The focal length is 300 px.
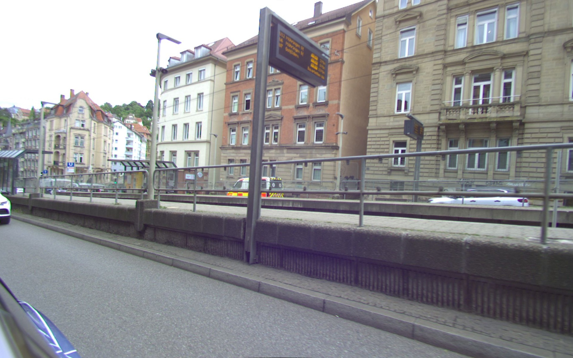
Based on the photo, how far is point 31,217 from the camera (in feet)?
40.4

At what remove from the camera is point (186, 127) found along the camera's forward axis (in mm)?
38236

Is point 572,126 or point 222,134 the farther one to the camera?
point 222,134

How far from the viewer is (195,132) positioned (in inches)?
1460

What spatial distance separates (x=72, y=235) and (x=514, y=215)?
12.8 metres

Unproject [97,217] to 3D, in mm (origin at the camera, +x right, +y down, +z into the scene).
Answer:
(-5314, 1105, 8571)

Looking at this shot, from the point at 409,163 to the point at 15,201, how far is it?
2305cm

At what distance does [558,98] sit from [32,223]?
84.1 ft

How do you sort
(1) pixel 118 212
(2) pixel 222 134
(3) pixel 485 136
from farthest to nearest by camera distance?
(2) pixel 222 134
(3) pixel 485 136
(1) pixel 118 212

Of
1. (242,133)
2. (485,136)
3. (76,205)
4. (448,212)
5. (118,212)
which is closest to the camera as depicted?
(118,212)

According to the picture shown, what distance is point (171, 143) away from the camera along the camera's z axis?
39.9m

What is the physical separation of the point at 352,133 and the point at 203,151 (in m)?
18.0

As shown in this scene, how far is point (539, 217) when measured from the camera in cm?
862

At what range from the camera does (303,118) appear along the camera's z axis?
26.8 meters

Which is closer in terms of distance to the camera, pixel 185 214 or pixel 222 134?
pixel 185 214

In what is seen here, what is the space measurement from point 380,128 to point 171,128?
2867 centimetres

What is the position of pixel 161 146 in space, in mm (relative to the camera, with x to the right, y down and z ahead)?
(-16926, -4274, 41822)

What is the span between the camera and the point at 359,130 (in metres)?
28.4

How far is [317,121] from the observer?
26.0m

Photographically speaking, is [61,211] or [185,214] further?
[61,211]

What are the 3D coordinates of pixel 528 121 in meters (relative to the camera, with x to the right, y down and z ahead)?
(14.27, -3.15, 17.20)

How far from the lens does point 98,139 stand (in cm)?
7152

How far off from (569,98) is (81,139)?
253 ft
